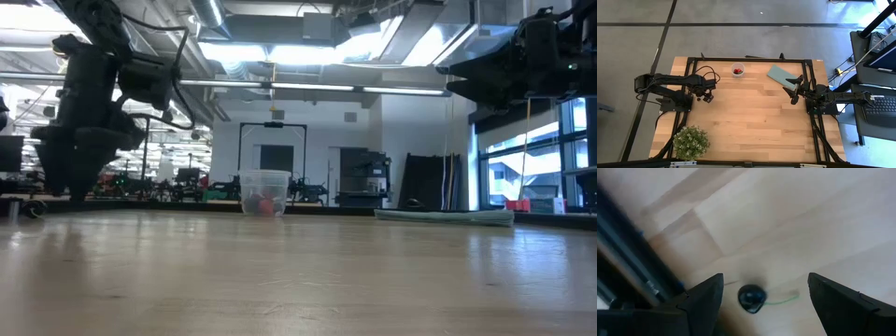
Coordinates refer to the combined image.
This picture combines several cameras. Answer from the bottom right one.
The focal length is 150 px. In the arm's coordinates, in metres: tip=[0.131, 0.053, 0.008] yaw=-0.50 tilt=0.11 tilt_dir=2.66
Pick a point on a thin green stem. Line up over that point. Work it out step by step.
Thin green stem: pixel (782, 302)
Where the gripper would land: (762, 265)
Error right in the image: about 0.019 m
Error up in the image: about -0.039 m
Image right, in the arm's axes = (cos(yaw), sin(yaw)) = (cos(-0.50), sin(-0.50)) = (0.878, -0.479)
Image up, in the arm's axes = (-sin(yaw), cos(yaw)) = (0.479, 0.878)
Move = error right * image right + error up * image up = 0.019 * (0.878, -0.479) + (-0.039) * (0.479, 0.878) = (-0.002, -0.043) m
New position = tip + move = (0.131, 0.053) + (-0.002, -0.043) = (0.129, 0.010) m
Distance to move = sqrt((-0.002)^2 + (-0.043)^2) = 0.043 m
Already lined up (within 0.02 m)? 0.043 >= 0.02, so no
